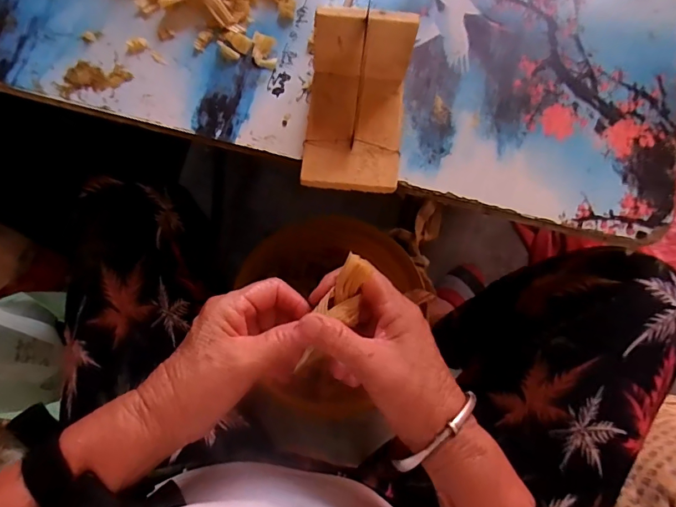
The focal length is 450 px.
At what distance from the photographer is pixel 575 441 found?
34.4cm

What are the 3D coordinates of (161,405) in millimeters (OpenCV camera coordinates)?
(-106, 91, 263)

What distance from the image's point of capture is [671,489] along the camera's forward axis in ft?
1.73

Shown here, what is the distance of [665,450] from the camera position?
58.6 cm

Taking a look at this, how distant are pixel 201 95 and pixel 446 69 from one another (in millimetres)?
207

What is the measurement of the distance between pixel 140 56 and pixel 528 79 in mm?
330

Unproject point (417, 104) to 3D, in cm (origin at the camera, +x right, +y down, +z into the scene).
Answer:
(6.5, -12.4, 37.2)

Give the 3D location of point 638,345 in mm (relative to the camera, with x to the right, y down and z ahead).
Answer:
(228, 70, 354)

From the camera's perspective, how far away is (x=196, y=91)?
1.181 ft

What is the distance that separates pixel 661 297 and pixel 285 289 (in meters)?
0.29

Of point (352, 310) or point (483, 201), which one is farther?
point (483, 201)

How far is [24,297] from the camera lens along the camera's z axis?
0.58 metres

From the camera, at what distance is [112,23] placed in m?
0.37

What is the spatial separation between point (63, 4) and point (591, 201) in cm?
47.4

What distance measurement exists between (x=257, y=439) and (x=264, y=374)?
0.633 ft

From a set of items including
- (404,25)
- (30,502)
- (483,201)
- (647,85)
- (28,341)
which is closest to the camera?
(30,502)

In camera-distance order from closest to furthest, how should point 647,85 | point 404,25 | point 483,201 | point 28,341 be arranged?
1. point 404,25
2. point 483,201
3. point 647,85
4. point 28,341

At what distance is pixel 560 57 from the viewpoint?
0.39m

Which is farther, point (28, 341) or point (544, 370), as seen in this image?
point (28, 341)

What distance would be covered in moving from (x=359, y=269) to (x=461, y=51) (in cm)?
22.5

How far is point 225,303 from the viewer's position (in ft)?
0.98

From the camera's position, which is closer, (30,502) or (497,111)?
(30,502)

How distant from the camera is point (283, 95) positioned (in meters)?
0.37
